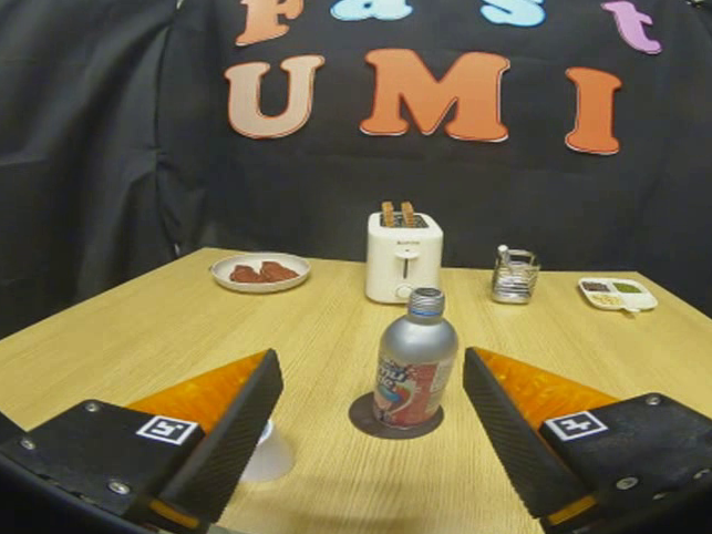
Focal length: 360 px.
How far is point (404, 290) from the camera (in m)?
0.66
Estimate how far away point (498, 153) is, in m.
0.82
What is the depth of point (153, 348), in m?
0.44
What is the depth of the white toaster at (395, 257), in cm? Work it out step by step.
Physical size ~ 13.8 cm
Edge pixels: (367, 257), (441, 257)
Size in the image = 441 - 367 = 74 px
Depth = focal length * physical size / size in the image = 360 * 13.8 / 74 = 67.1 cm
